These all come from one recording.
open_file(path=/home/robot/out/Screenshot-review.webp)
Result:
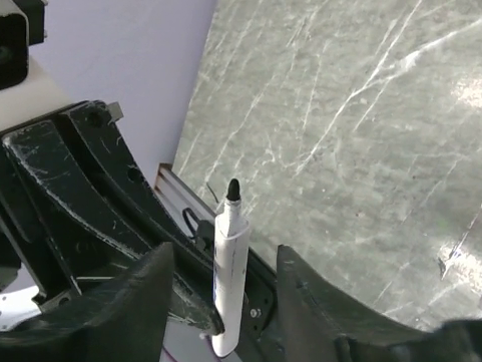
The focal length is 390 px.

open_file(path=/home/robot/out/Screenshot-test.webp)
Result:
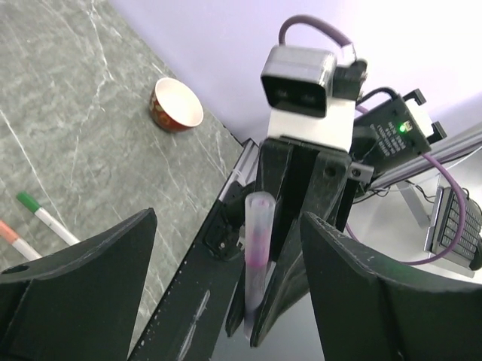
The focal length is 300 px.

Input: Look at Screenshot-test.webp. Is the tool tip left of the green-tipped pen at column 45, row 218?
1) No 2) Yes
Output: 1
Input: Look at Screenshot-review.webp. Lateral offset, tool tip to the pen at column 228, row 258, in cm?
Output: Right 0.2 centimetres
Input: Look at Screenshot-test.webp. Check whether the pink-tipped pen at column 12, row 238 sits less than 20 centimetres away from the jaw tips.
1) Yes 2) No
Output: 2
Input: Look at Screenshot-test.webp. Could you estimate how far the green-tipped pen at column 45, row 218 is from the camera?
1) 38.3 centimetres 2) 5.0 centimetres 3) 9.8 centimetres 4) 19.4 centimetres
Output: 1
